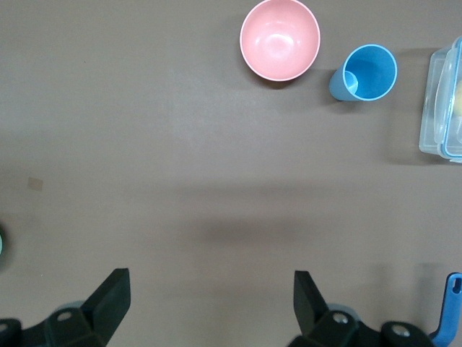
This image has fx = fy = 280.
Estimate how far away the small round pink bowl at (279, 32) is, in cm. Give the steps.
Real size ~ 13.5 cm
Opposite edges: (240, 40), (320, 40)
Size in pixels = 320 - 240 = 80 px
Distance from the camera = focal length * real size / size in pixels = 280 * 13.5 / 80 = 47.2 cm
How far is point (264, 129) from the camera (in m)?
0.536
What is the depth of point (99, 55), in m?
0.520
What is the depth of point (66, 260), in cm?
57.3
